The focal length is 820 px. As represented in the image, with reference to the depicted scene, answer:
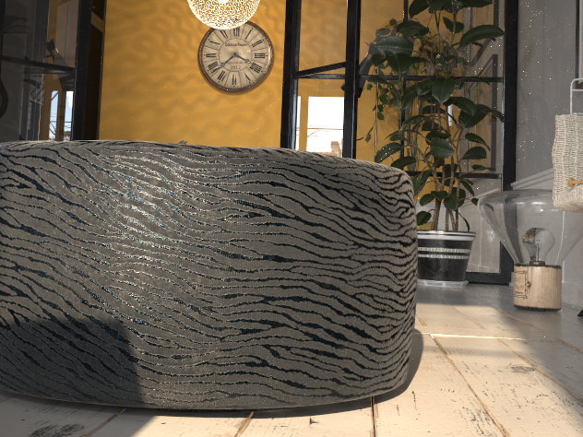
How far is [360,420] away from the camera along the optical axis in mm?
1075

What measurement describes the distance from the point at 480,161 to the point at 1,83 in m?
2.88

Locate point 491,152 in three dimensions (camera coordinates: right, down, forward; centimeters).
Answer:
(119, -39, 489)

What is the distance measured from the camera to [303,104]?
487 cm

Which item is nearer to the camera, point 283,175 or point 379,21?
point 283,175

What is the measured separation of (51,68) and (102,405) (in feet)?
13.9

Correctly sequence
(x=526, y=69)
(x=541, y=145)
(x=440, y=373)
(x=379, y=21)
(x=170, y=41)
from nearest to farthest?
(x=440, y=373), (x=541, y=145), (x=526, y=69), (x=379, y=21), (x=170, y=41)

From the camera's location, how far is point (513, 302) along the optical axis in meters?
3.36

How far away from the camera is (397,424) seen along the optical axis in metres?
1.05

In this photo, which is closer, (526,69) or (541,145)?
(541,145)

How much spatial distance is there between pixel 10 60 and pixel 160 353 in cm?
424

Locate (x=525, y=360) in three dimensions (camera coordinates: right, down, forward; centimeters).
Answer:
(47, 29, 170)

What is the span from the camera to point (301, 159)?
103 centimetres

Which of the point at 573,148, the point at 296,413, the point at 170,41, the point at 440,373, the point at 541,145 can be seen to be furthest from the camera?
the point at 170,41

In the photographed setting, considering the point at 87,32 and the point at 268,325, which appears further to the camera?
the point at 87,32

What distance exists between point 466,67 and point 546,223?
89.1 inches

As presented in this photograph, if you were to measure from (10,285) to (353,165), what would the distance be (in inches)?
18.3

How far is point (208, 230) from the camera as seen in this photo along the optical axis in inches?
38.4

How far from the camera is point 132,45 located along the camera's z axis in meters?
7.81

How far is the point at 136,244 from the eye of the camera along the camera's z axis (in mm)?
969

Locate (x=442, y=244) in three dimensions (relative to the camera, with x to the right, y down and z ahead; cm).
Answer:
(79, 14, 436)

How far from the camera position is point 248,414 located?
3.48ft

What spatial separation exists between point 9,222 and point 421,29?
326 centimetres
